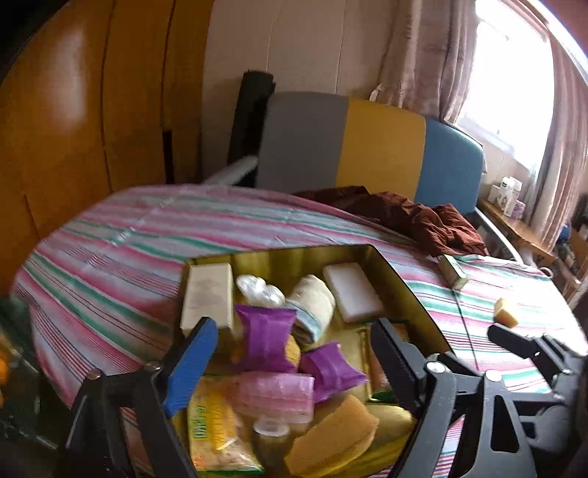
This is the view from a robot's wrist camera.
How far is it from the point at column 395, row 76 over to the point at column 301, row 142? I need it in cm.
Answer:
65.7 centimeters
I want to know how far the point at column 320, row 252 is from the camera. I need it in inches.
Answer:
12.9 inches
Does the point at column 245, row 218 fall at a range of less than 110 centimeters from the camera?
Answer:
Yes
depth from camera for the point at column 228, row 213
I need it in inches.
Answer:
19.3 inches
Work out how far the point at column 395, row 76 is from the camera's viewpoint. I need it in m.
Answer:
0.797 meters
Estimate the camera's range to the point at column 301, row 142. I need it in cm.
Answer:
92.9 centimeters
